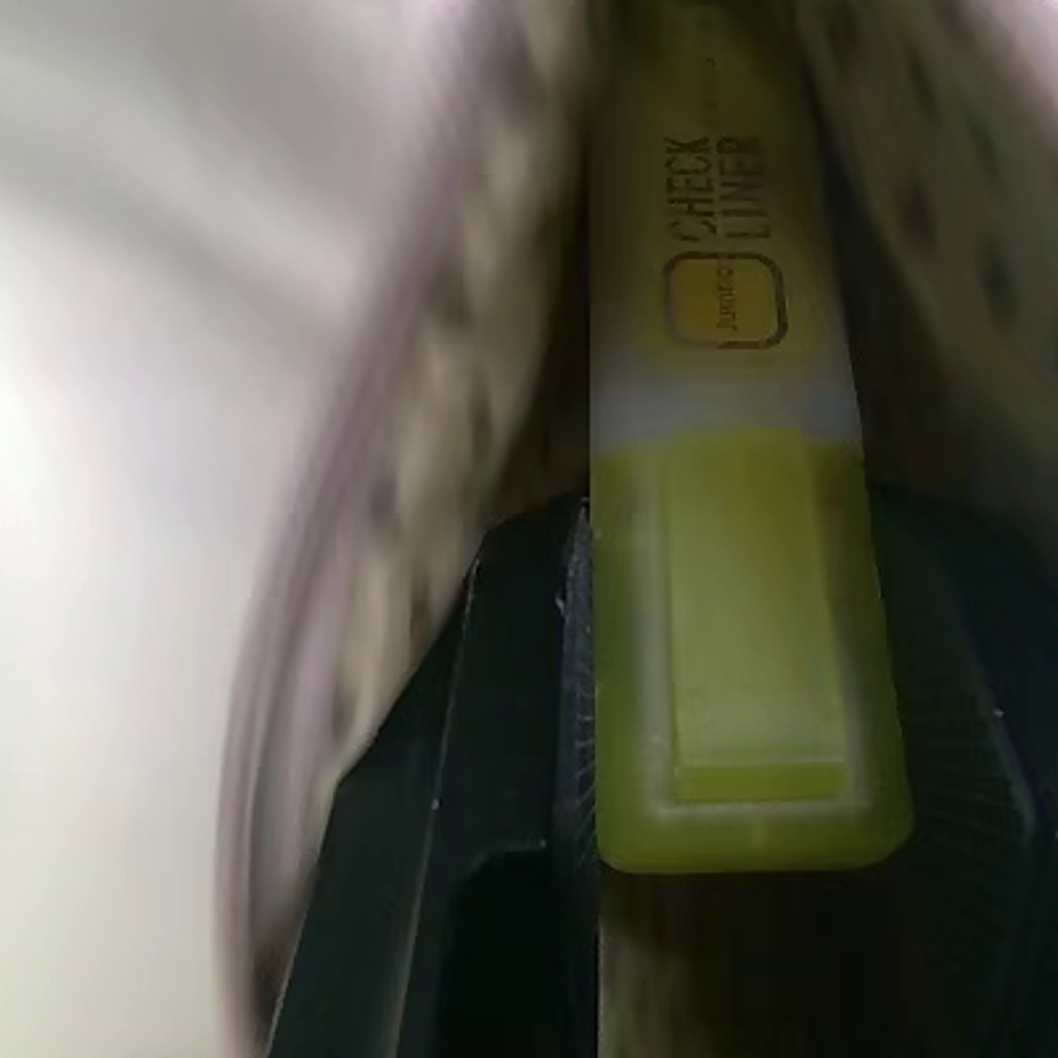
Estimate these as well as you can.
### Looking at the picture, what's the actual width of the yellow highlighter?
About 2 cm, judging by the image.

